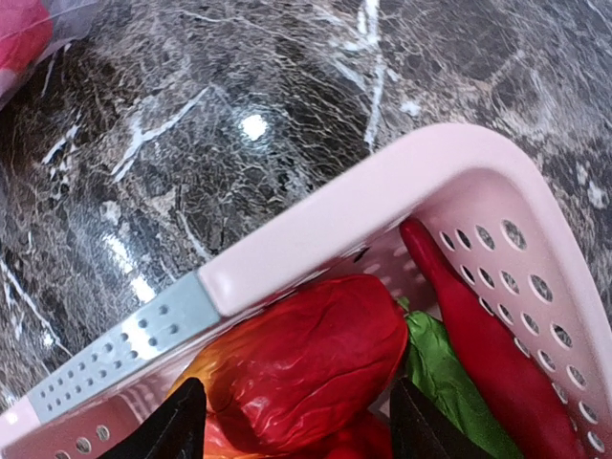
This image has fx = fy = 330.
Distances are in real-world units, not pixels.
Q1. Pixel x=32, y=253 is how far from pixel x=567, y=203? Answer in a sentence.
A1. I'd say 31.4 cm.

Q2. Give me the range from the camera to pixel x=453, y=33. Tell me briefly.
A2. About 13.2 cm.

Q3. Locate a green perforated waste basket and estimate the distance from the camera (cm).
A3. I don't see any green perforated waste basket in this image.

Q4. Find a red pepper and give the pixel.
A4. x=316, y=354

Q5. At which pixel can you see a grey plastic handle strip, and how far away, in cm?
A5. x=125, y=354, 6.2 cm

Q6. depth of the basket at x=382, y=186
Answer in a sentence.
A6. The basket at x=382, y=186 sits about 5.4 cm away.

